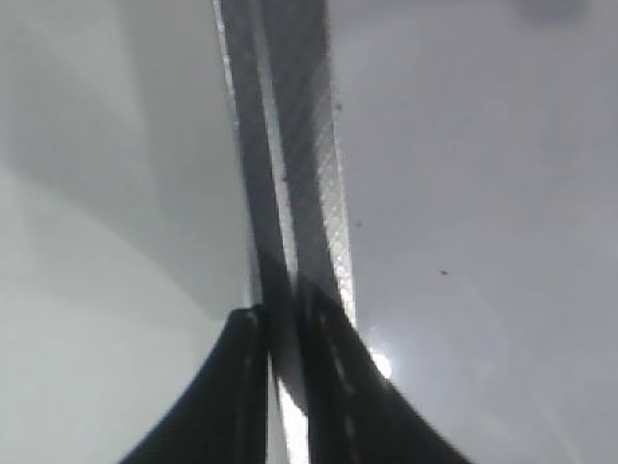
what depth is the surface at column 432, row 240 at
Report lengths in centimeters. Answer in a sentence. I'd estimate 16.1 centimeters.
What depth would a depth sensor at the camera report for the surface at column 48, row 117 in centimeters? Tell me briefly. Roughly 13.5 centimeters from the viewpoint.
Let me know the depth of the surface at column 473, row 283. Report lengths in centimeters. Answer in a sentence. The depth is 16.9 centimeters.
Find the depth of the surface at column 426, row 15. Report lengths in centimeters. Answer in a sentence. It's 13.9 centimeters away.
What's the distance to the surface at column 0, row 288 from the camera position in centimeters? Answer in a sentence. I'd estimate 15.0 centimeters.
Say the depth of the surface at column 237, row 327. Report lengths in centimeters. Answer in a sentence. The camera is 10.8 centimeters from the surface at column 237, row 327.
